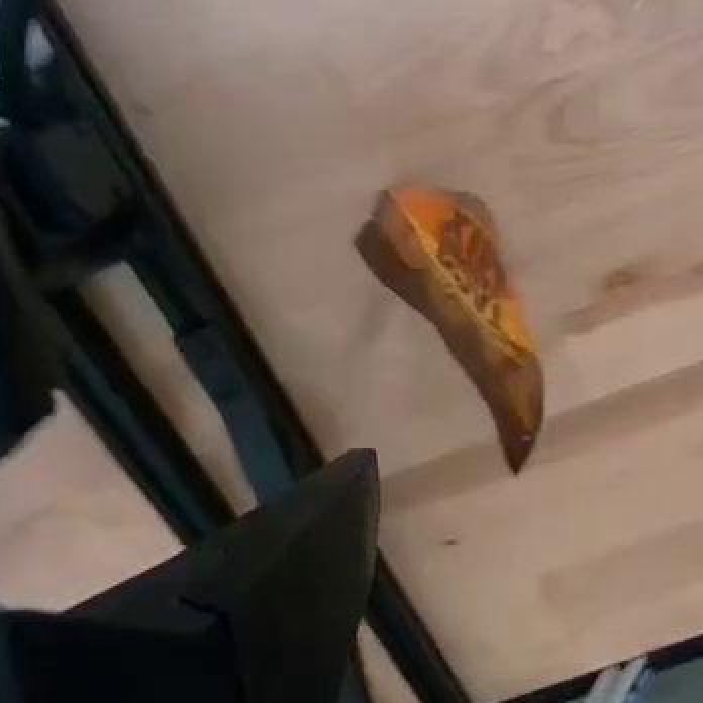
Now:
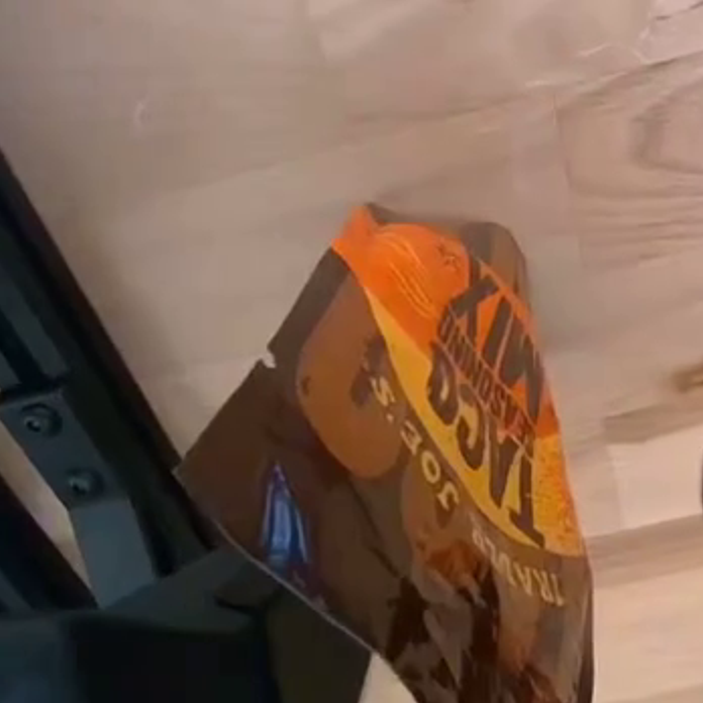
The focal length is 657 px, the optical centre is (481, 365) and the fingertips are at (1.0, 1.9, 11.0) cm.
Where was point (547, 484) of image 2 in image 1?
[509, 313]
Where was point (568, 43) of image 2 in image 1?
[499, 77]
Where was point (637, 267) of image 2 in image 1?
[562, 209]
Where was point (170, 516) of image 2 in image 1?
[286, 421]
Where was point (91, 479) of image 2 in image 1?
[236, 387]
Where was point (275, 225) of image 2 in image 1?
[330, 209]
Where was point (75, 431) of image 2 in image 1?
[225, 354]
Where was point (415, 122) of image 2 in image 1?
[412, 135]
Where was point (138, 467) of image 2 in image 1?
[262, 382]
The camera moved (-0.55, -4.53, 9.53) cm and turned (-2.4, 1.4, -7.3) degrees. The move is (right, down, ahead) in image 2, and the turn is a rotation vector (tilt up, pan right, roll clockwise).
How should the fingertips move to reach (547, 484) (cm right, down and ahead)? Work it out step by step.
Match in image 1: (509, 313)
Lens distortion: small
Without the rotation = (509, 313) rotated by (2.4, -1.4, 7.3) degrees = (501, 288)
Shift in y = 288 − 484 = -196 px
Pixels from centre = 288 − 365 = -77 px
Depth = (focal length × move down − pixels from centre × move ahead) ÷ shift = (657 × (-4.53) − (-77) × 9.53) ÷ (-196) = (-2976.21 − (-733.81)) ÷ (-196) = -2242.4 ÷ (-196) = 11.4 cm
Right of the camera = (x − centre x) × depth ÷ focal length = (547 − 481) × 11.4 ÷ 657 = 1.1 cm
Down from the camera = (y − centre y) × depth ÷ focal length = (484 − 365) × 11.4 ÷ 657 = 2.1 cm
Offset = (right, down, depth) − fingertips = (1.1, 2.1, 11.4) − (1.0, 1.9, 11.0) = (0.1, 0.2, 0.4) cm
Would closing now pinch that exact spot? yes
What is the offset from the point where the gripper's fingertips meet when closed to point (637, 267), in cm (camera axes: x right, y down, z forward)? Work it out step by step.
Match in image 1: (562, 209)
Lens distortion: small
Without the rotation = (562, 209) rotated by (2.4, -1.4, 7.3) degrees = (568, 191)
Shift in y = 191 − 267 = -76 px
Pixels from centre = 191 − 365 = -174 px
Depth = (focal length × move down − pixels from centre × move ahead) ÷ shift = (657 × (-4.53) − (-174) × 9.53) ÷ (-76) = (-2976.21 − (-1658.22)) ÷ (-76) = -1317.99 ÷ (-76) = 17.3 cm
Right of the camera = (x − centre x) × depth ÷ focal length = (637 − 481) × 17.3 ÷ 657 = 4.1 cm
Down from the camera = (y − centre y) × depth ÷ focal length = (267 − 365) × 17.3 ÷ 657 = -2.6 cm
Offset = (right, down, depth) − fingertips = (4.1, -2.6, 17.3) − (1.0, 1.9, 11.0) = (3.1, -4.5, 6.3) cm
Would closing now pinch that exact spot? no
